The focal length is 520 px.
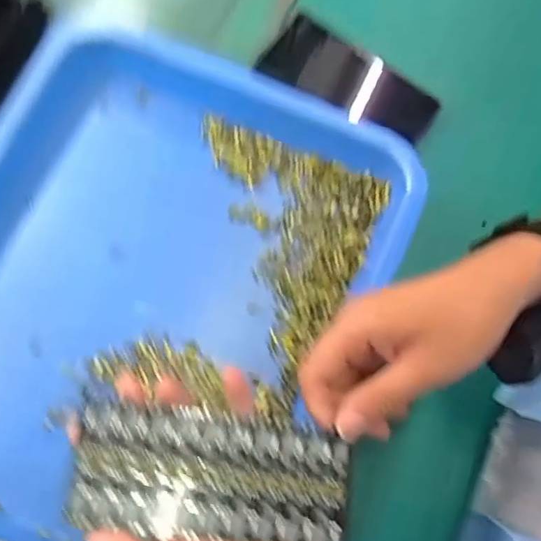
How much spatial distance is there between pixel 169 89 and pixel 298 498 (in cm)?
36.2

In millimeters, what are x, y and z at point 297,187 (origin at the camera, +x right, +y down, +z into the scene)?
(17, -67, 484)

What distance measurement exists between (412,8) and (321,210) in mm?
370

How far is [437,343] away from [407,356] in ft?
0.06

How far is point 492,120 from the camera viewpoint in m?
0.81

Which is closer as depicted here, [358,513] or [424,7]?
[358,513]

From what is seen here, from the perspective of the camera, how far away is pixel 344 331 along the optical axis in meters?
0.31

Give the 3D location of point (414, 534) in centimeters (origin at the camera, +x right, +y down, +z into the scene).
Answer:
(11.8, 22.4, 43.2)

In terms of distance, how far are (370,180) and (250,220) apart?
0.358ft

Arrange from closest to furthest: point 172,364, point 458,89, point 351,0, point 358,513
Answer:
point 172,364
point 358,513
point 351,0
point 458,89

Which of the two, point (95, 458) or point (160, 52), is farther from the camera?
point (160, 52)

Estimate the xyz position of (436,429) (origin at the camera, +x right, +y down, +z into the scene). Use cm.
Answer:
(14.6, 15.0, 48.8)

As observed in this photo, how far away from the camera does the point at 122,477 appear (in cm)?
28.0

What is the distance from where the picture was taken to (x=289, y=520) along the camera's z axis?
289 millimetres

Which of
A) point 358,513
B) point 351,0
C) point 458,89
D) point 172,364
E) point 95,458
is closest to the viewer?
point 95,458

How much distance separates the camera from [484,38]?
748mm

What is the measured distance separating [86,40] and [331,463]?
39.5 centimetres

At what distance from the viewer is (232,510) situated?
285 mm

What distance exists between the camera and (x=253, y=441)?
0.989 ft

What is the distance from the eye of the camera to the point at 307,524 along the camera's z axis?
11.37 inches

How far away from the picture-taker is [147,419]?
295 millimetres

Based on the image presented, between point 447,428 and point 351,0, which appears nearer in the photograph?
point 447,428

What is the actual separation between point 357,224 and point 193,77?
19.0 cm
